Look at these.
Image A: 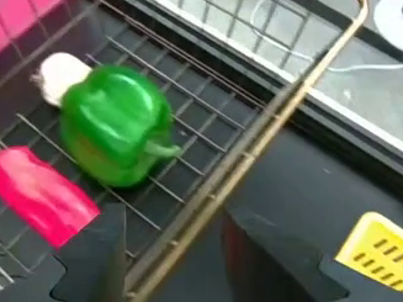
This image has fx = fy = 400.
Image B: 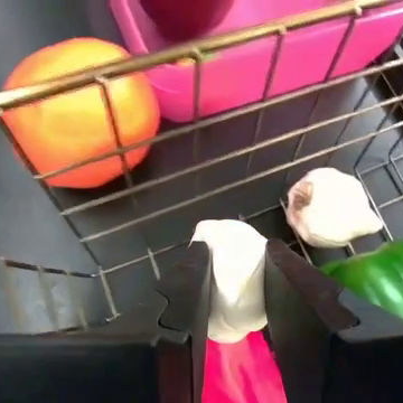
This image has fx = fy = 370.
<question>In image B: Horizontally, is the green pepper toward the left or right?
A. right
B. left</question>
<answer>A</answer>
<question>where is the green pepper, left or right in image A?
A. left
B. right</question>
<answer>A</answer>
